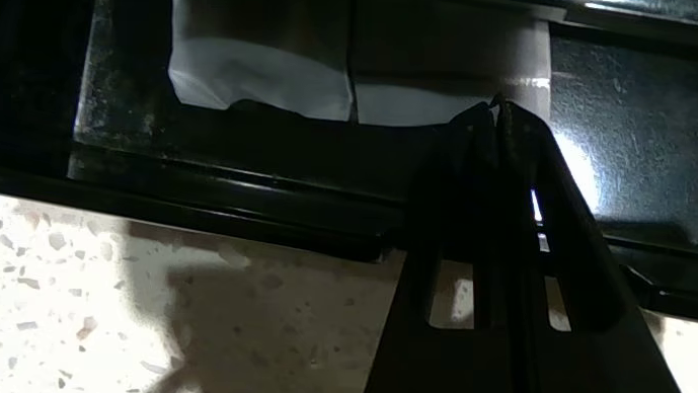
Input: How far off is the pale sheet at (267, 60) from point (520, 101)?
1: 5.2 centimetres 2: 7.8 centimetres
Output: 1
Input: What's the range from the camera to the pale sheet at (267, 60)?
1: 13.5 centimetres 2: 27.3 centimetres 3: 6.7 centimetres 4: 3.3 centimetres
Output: 1
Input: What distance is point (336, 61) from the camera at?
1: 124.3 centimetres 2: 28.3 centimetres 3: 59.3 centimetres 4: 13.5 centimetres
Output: 4
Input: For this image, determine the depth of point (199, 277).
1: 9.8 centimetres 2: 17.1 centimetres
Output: 2
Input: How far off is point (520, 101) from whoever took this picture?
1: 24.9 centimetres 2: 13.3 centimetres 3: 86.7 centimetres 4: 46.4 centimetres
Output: 2
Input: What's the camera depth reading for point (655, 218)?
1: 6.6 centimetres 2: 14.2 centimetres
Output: 2
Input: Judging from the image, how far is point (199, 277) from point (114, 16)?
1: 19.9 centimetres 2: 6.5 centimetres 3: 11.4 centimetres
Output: 2
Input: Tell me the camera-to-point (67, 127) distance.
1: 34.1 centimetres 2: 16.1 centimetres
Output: 2
